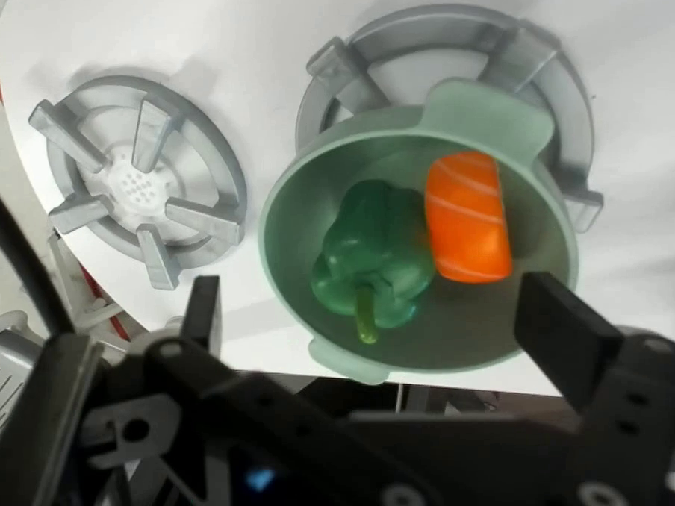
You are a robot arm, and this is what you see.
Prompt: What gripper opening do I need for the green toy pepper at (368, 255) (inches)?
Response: 1.8 inches

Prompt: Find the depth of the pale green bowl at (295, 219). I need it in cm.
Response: 24.2 centimeters

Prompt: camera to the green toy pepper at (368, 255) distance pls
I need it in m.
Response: 0.206 meters

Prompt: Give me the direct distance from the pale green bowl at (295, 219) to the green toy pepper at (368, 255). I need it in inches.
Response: 1.8 inches

